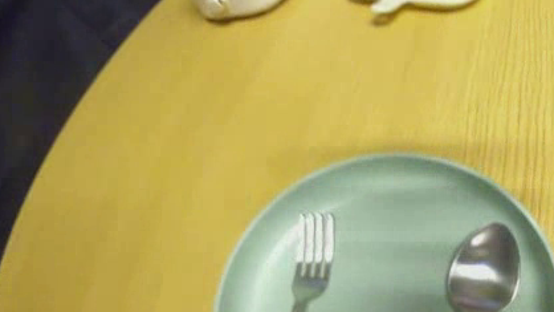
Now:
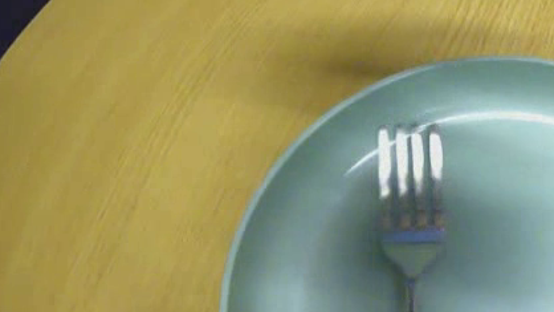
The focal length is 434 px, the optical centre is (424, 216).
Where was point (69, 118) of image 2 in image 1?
[100, 236]
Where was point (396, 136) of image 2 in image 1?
[306, 221]
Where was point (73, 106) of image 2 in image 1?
[101, 227]
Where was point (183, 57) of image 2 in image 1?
[170, 185]
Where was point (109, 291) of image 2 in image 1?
out of view
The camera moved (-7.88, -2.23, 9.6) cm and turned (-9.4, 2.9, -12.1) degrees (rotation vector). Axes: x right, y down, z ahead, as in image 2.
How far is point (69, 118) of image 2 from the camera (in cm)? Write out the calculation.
Match in image 1: (100, 236)
Lens distortion: too large to triangulate
Depth ≈ 21.4 cm
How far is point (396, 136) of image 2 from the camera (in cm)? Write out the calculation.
Match in image 1: (306, 221)
Lens distortion: too large to triangulate
Depth ≈ 16.9 cm
